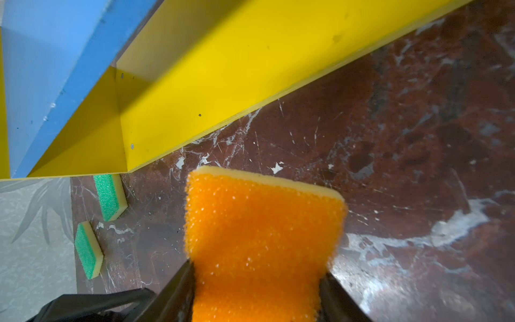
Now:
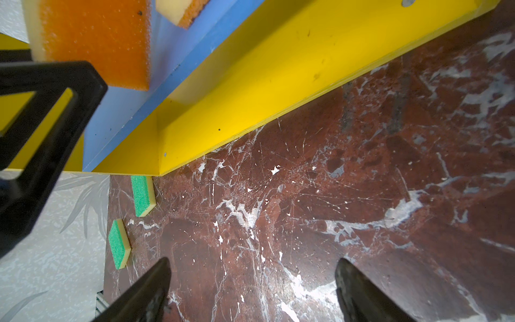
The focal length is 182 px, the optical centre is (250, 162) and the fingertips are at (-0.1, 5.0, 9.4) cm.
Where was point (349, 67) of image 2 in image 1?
[385, 25]
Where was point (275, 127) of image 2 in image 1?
[275, 111]
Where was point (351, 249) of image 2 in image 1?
[383, 270]
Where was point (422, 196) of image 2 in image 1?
[489, 207]
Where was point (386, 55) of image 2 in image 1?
[443, 5]
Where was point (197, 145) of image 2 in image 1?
[172, 135]
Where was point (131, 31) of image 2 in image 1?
out of view
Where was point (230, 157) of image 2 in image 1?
[216, 150]
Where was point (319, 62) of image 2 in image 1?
[342, 16]
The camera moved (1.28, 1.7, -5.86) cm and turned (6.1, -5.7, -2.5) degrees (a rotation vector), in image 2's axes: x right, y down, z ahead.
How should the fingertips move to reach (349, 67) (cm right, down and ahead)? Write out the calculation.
In image 1: (385, 25)
Lens distortion: small
With the camera's turn undone = (385, 25) rotated by (-6.1, 5.7, 2.5) degrees = (410, 50)
Shift in x = 410 − 349 = 61 px
Pixels from centre = 410 − 250 = 160 px
Depth = (focal length × move right − pixels from centre × move ahead) ÷ shift = (182 × 1.28 − 160 × (-5.86)) ÷ 61 = (232.96 − (-937.6)) ÷ 61 = 1170.56 ÷ 61 = 19.2 cm
Right of the camera ≈ 10.4 cm
Down from the camera ≈ -9.4 cm
From the fingertips = (right, down, depth) − fingertips = (10.4, -9.4, 19.2) − (-0.1, 5.0, 9.4) = (10.5, -14.4, 9.8) cm
Would closing now pinch that exact spot? no
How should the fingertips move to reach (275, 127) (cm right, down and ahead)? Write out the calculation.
In image 1: (275, 111)
Lens distortion: small
With the camera's turn undone = (275, 111) rotated by (-6.1, 5.7, 2.5) degrees = (295, 132)
Shift in x = 295 − 275 = 20 px
Pixels from centre = 295 − 250 = 45 px
Depth = (focal length × move right − pixels from centre × move ahead) ÷ shift = (182 × 1.28 − 45 × (-5.86)) ÷ 20 = (232.96 − (-263.7)) ÷ 20 = 496.66 ÷ 20 = 24.8 cm
Right of the camera ≈ 3.4 cm
Down from the camera ≈ -4.4 cm
From the fingertips = (right, down, depth) − fingertips = (3.4, -4.4, 24.8) − (-0.1, 5.0, 9.4) = (3.5, -9.4, 15.4) cm
Would closing now pinch that exact spot? no
